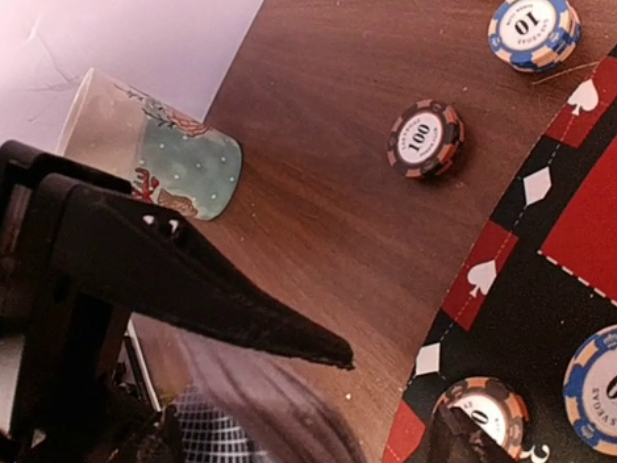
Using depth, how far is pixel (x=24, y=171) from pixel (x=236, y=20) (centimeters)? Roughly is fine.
44 centimeters
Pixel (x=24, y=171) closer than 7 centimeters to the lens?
no
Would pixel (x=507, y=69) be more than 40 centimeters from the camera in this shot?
no
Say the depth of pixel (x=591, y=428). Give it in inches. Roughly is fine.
4 inches
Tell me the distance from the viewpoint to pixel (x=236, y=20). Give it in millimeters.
470 millimeters
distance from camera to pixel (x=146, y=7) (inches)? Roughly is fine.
17 inches
